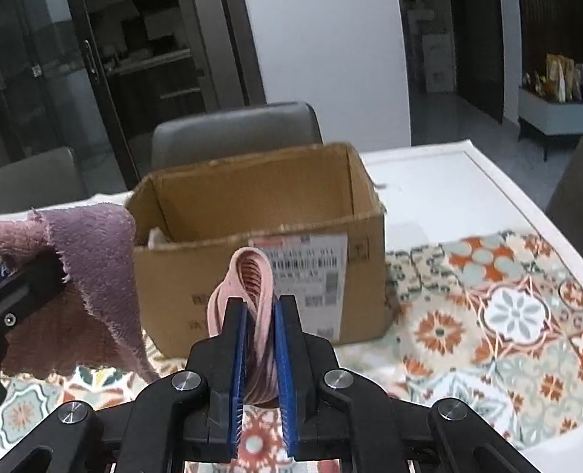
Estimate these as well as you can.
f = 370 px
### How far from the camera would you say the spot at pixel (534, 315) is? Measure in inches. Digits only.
13.0

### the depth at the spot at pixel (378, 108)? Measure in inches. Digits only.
56.4

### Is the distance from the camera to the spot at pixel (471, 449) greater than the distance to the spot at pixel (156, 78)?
no

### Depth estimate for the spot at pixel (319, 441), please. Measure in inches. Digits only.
2.7

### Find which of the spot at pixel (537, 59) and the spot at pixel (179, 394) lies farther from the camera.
spot at pixel (537, 59)

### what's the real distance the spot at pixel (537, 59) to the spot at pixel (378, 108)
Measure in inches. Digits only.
60.4

